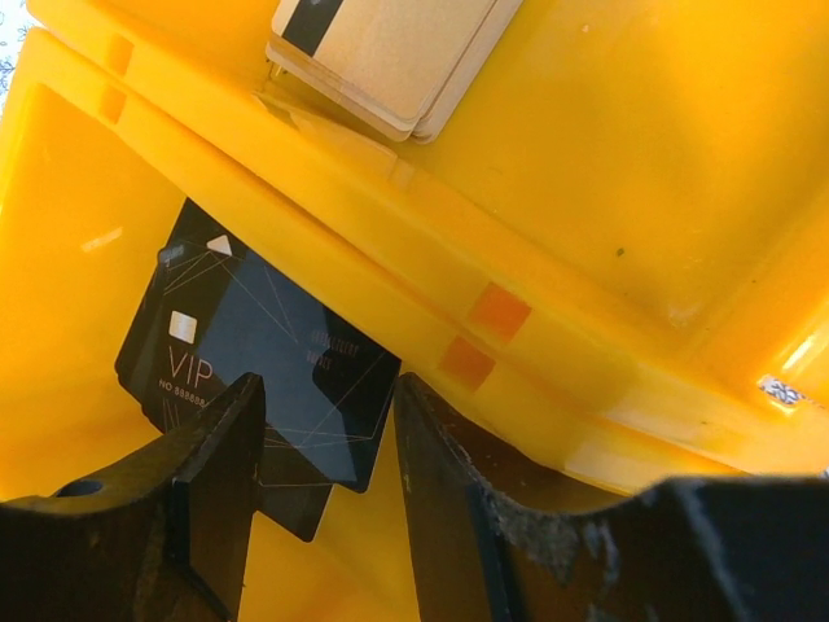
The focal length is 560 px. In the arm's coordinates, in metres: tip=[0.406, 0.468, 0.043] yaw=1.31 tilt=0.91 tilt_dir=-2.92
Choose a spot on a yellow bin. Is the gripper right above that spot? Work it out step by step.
Yellow bin: pixel (602, 258)
Where the gripper would land: (358, 375)
Gap right in the picture ≈ 0.063 m
Gap up in the picture ≈ 0.033 m
Picture right, in the arm's axes = (cos(yaw), sin(yaw)) = (cos(1.31), sin(1.31)) = (0.258, 0.966)
Picture up, in the arm's axes = (-sin(yaw), cos(yaw)) = (-0.966, 0.258)
Move = gap right · picture right + gap up · picture up = 0.063 · (0.258, 0.966) + 0.033 · (-0.966, 0.258) = (-0.016, 0.069) m
Target = tip + move = (0.406, 0.468) + (-0.016, 0.069) = (0.390, 0.537) m
Distance to move = √((-0.016)² + 0.069²) = 0.071 m
Lined up (within 0.02 m)? 0.071 ≥ 0.02, so no
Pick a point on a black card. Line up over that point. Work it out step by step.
Black card: pixel (228, 320)
Where the gripper would land: (358, 375)
Gap right in the picture ≈ -0.044 m
Gap up in the picture ≈ 0.014 m
Picture right, in the arm's axes = (cos(yaw), sin(yaw)) = (cos(1.31), sin(1.31)) = (0.258, 0.966)
Picture up, in the arm's axes = (-sin(yaw), cos(yaw)) = (-0.966, 0.258)
Move = gap right · picture right + gap up · picture up = -0.044 · (0.258, 0.966) + 0.014 · (-0.966, 0.258) = (-0.025, -0.039) m
Target = tip + move = (0.406, 0.468) + (-0.025, -0.039) = (0.381, 0.429) m
Distance to move = √((-0.025)² + (-0.039)²) = 0.046 m
Lined up already (within 0.02 m)? 0.046 ≥ 0.02, so no
